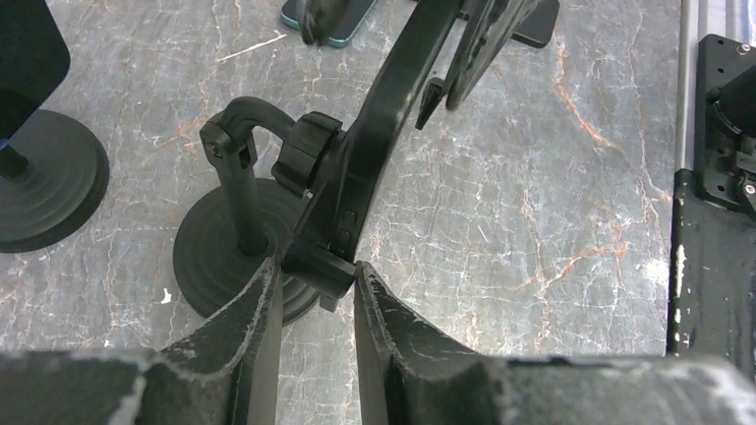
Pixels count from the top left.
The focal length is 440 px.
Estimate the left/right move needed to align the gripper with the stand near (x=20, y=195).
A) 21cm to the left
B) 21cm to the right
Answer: A
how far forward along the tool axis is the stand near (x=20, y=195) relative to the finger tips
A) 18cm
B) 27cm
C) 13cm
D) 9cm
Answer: C
